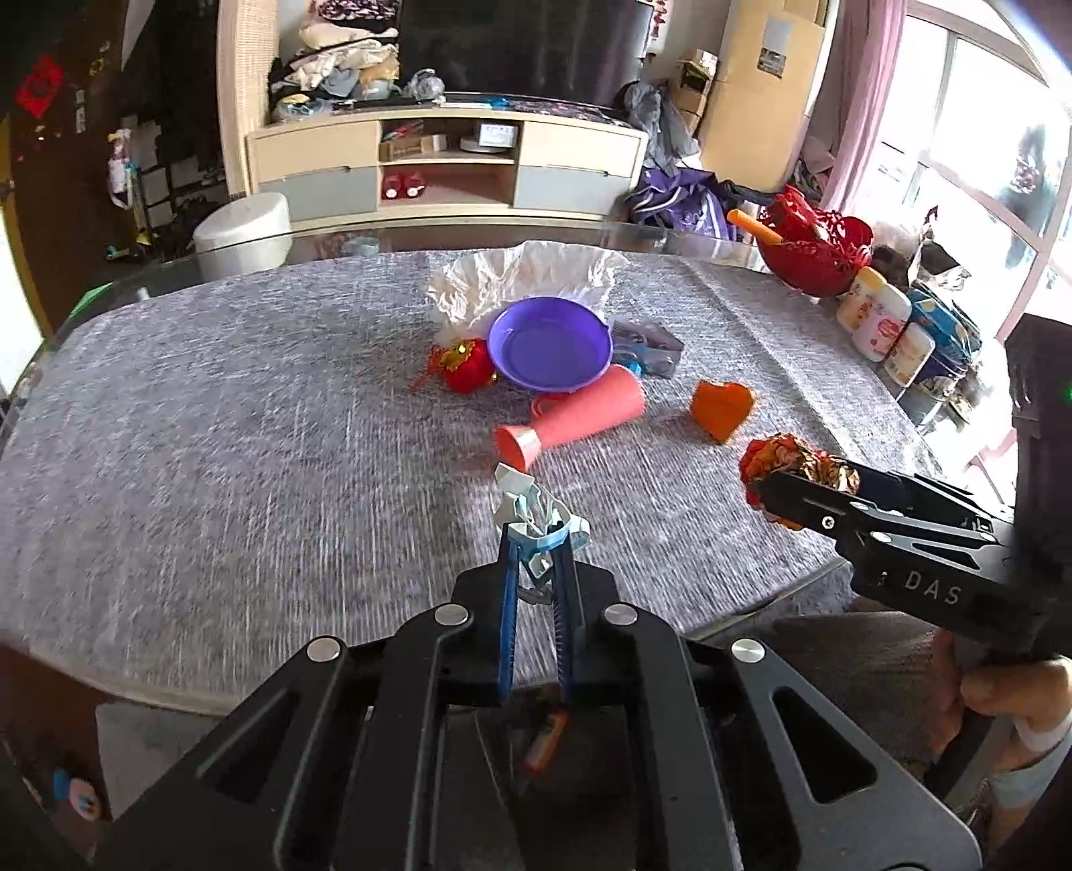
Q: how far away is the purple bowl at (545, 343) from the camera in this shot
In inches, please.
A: about 10.4 in
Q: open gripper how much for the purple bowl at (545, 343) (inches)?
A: about 3.1 in
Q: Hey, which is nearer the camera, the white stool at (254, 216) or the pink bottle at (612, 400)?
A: the pink bottle
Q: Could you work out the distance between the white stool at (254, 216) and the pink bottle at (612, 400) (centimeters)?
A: about 122.5 cm
